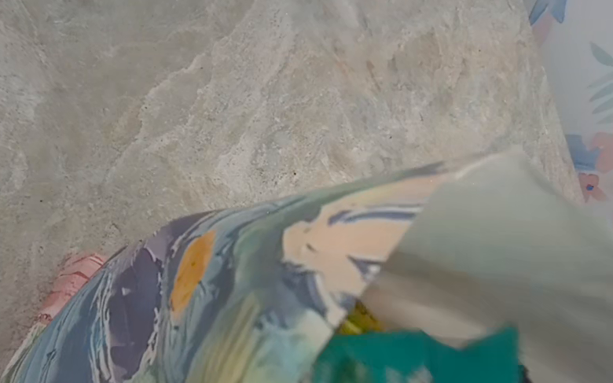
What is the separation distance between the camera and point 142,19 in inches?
14.50

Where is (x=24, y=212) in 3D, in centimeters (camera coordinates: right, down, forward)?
(-16.6, 1.2, 28.2)

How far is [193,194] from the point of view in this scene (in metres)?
0.368

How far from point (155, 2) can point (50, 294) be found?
213 mm

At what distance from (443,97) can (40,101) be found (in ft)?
1.459

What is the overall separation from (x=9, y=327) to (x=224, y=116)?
0.210m

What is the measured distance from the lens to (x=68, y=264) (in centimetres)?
29.3

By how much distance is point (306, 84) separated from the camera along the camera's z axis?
1.553ft

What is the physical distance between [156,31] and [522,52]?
556 millimetres

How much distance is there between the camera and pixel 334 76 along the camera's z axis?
19.78 inches

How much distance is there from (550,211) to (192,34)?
1.064ft

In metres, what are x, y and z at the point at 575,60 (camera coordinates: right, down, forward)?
(0.359, -0.170, 0.842)

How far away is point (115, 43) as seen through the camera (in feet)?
1.144

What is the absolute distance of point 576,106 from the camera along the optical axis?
852mm

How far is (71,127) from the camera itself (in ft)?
1.028

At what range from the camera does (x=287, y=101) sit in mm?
454

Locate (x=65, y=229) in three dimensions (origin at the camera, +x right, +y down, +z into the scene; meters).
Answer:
(-0.147, 0.022, 0.298)
